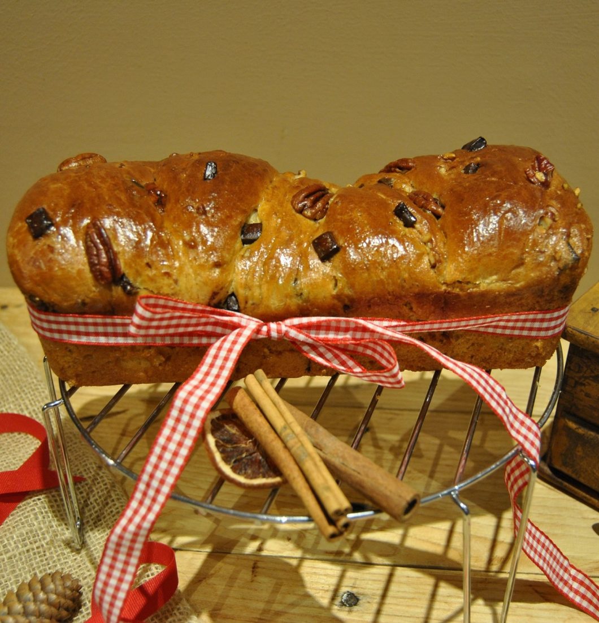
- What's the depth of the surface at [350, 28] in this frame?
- 56.9 cm
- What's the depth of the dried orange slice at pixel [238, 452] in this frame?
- 42.2 cm
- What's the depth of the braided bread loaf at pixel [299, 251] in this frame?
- 45.0 cm
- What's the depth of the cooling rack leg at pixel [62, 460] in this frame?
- 51.7 cm
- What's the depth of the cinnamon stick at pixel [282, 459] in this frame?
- 40.8 cm
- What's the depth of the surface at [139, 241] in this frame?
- 44.1 cm
